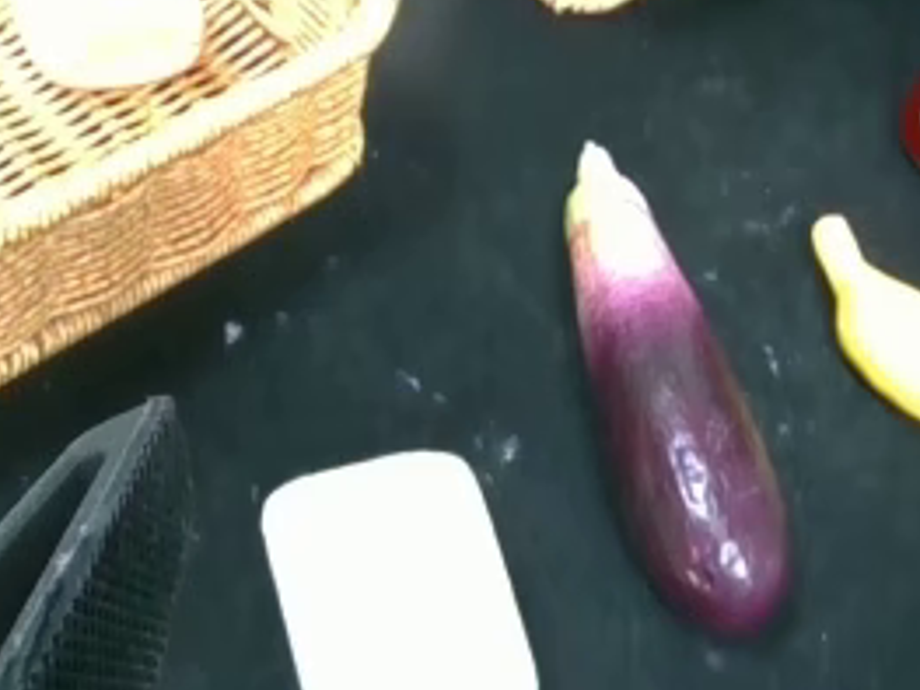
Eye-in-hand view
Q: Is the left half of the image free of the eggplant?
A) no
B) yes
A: B) yes
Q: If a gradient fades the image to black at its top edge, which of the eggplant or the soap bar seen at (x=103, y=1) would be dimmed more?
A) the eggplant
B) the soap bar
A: B) the soap bar
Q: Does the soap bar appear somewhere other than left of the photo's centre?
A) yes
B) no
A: B) no
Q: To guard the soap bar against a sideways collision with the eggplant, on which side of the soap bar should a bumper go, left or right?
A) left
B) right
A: B) right
